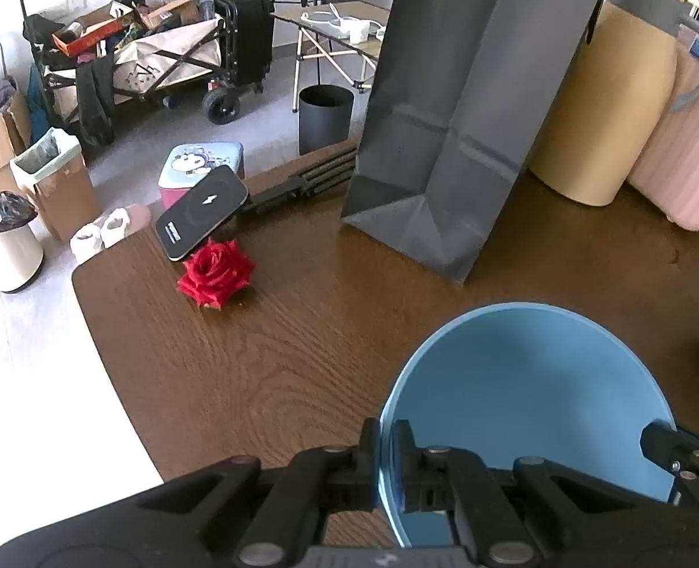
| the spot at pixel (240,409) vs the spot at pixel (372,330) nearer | The spot at pixel (240,409). |
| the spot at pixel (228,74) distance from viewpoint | 70 in. |
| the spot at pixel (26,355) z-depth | 42 in. |
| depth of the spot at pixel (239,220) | 16 in. |
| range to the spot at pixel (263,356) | 12 in. |
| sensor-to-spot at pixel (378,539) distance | 9 in. |
